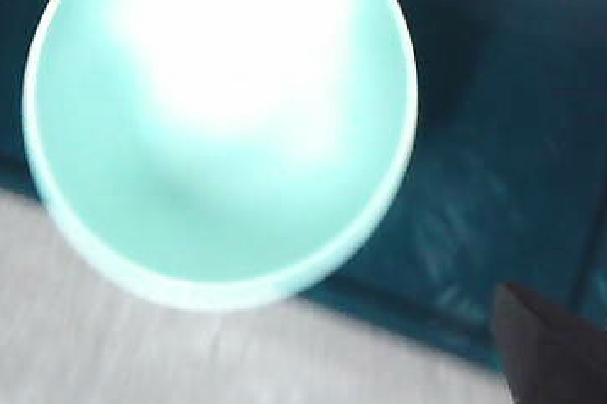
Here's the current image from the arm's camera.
With respect to the gripper tips, the lateral displacement of the plate seen at (557, 61) is 4 inches right.
The along-axis distance from the fingertips to the plate seen at (557, 61) works out to 6 inches.
Right now, the bowl seen at (217, 95) is 6 inches from the gripper tips.
